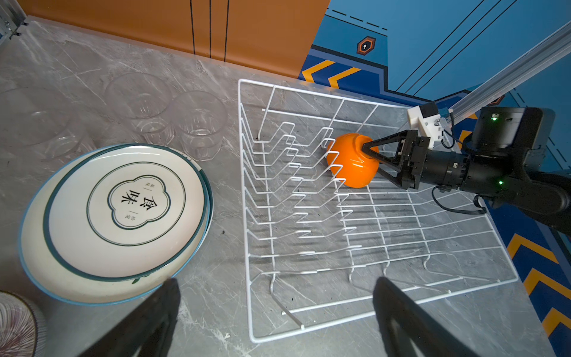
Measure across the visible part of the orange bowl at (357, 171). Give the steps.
Real span ≈ 10.6 cm
Edge pixels: (345, 134), (359, 187)
Span in pixels = √((359 - 345)² + (187 - 134)²) = 55 px
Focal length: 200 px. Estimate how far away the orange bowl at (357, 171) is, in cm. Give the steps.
Depth = focal length × real span / span in pixels = 200 × 10.6 / 55 = 38.5 cm
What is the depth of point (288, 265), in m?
0.34
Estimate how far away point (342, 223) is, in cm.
40.6
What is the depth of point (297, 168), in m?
0.43
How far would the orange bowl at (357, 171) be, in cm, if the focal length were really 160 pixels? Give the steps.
Depth = focal length × real span / span in pixels = 160 × 10.6 / 55 = 30.8 cm
